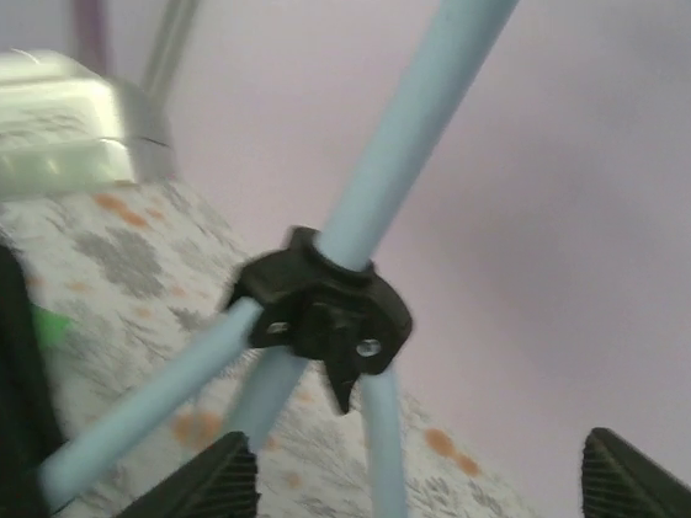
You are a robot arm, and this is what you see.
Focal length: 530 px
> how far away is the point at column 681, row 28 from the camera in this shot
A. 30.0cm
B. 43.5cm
B. 43.5cm
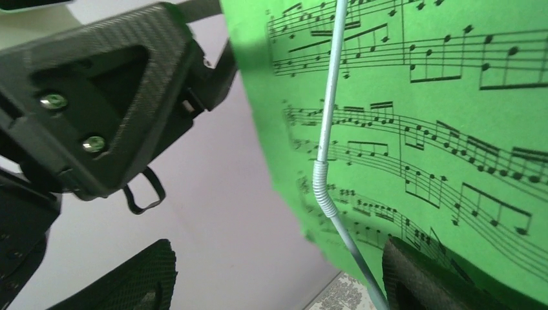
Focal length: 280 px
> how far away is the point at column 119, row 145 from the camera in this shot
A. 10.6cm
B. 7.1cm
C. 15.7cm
A. 10.6cm
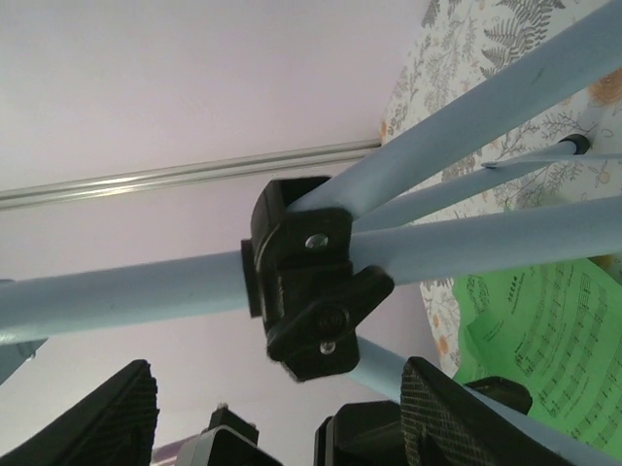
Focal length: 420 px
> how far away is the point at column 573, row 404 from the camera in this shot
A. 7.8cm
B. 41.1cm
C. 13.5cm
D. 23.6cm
B. 41.1cm
